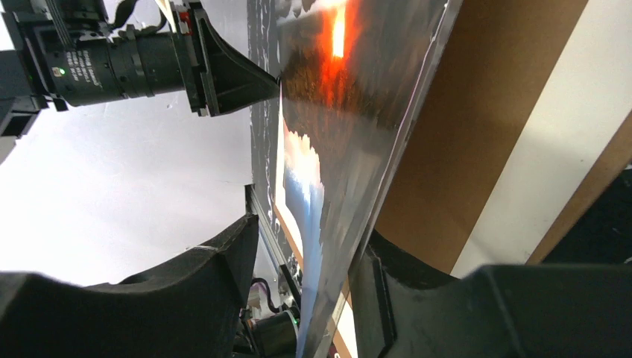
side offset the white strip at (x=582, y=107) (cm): right: 9.1
